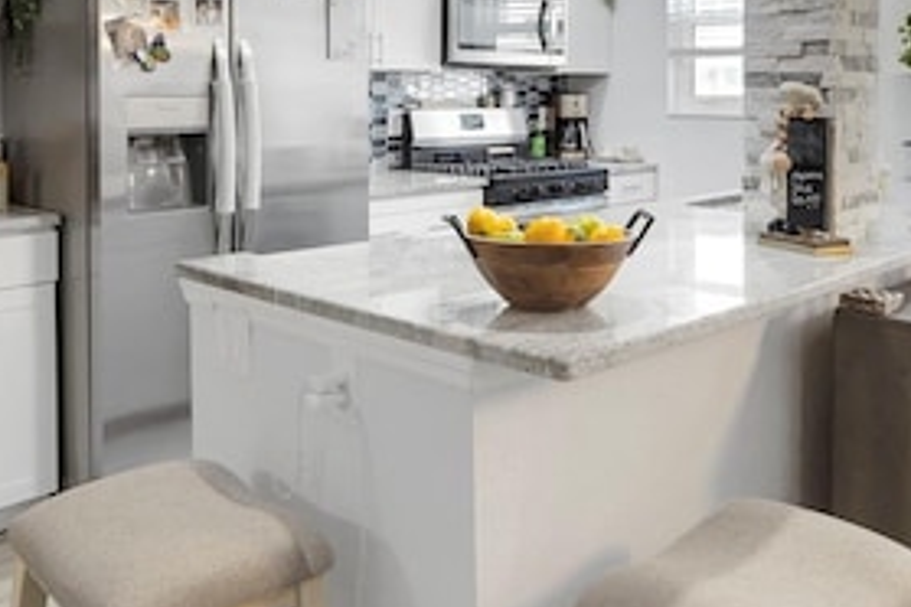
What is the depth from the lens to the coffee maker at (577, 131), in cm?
583.8
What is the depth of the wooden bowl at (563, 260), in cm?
163.5
